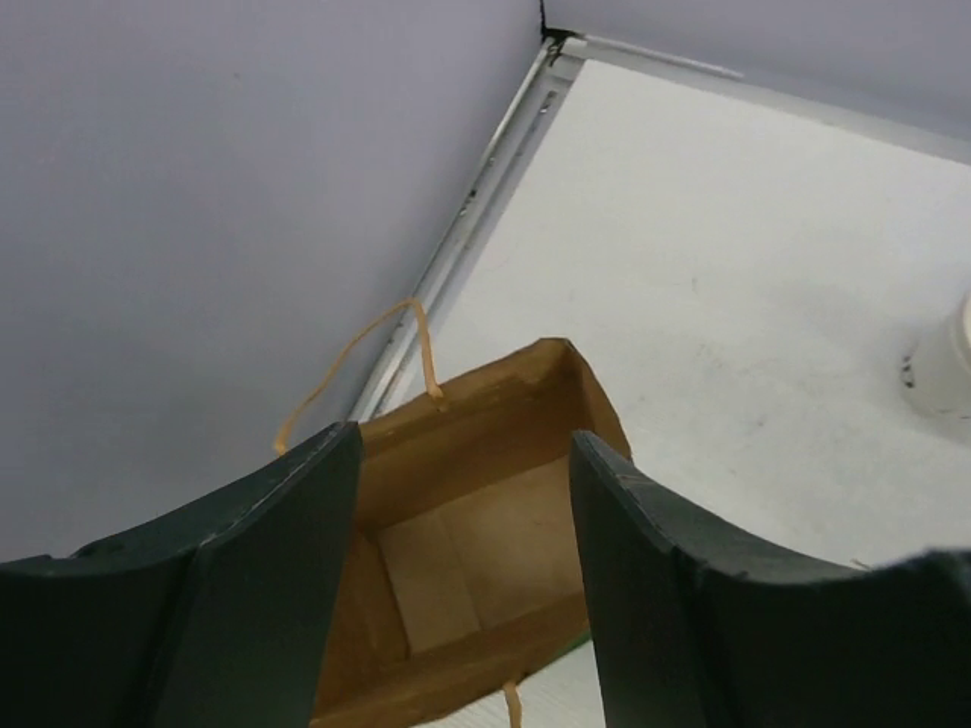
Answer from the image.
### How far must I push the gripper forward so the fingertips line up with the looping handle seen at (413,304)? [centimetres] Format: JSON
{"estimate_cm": 33.0}

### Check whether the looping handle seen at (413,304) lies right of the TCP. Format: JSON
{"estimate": false}

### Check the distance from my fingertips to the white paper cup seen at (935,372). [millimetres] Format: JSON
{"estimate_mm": 410}

